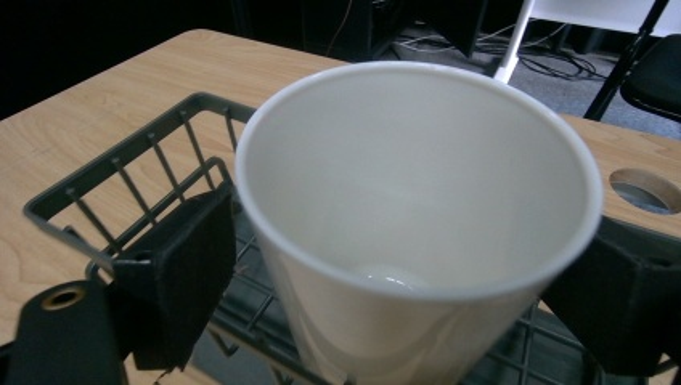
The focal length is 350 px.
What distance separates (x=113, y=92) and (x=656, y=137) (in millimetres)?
544

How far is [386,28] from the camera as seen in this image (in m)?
1.634

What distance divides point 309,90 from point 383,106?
0.023 meters

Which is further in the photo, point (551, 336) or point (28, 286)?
point (28, 286)

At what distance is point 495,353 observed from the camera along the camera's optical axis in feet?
0.509

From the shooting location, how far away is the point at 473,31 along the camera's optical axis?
4.582 feet

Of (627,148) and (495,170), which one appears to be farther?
(627,148)

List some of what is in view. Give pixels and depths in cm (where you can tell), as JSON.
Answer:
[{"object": "white paper cup", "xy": [418, 233], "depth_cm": 12.7}, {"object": "wire basket", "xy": [129, 199]}]

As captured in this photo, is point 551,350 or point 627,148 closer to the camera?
point 551,350

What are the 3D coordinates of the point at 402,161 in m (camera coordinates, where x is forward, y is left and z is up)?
(0.113, -0.020, 0.010)

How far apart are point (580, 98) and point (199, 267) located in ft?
5.721

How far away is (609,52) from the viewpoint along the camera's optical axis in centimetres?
166.4

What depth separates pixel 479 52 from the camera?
1720mm

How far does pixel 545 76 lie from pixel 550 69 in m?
0.080

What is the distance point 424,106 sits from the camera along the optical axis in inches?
3.99

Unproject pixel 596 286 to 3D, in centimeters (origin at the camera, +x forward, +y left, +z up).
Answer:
(6.8, -5.1, -1.9)

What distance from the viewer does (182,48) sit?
1.496 ft

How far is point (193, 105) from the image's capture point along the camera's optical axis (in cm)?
17.6
